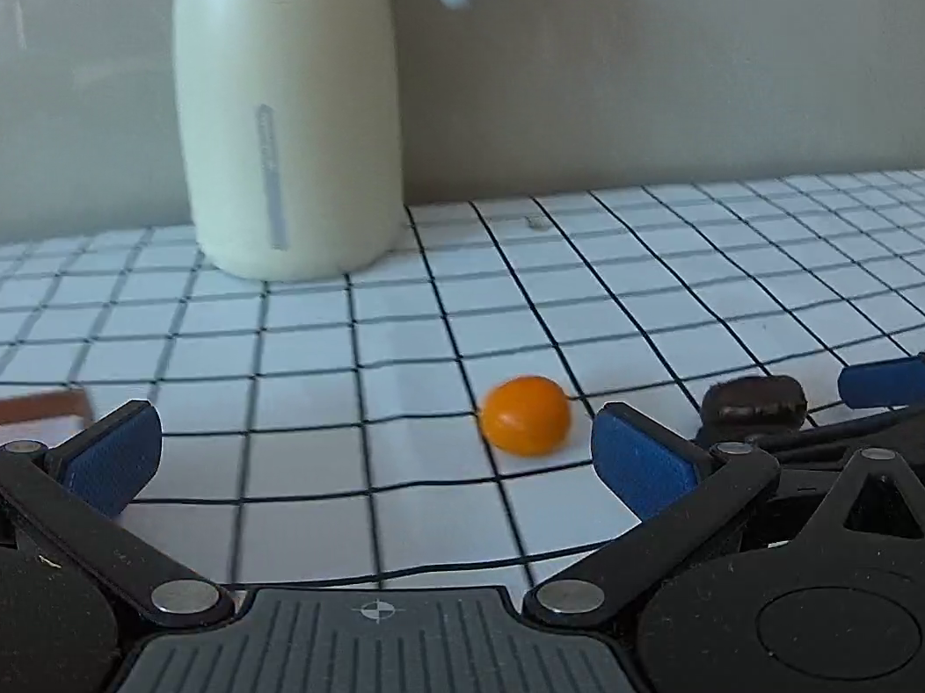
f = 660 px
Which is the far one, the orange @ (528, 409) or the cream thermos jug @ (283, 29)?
That would be the cream thermos jug.
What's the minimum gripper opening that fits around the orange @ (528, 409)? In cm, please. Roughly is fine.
Just about 3 centimeters.
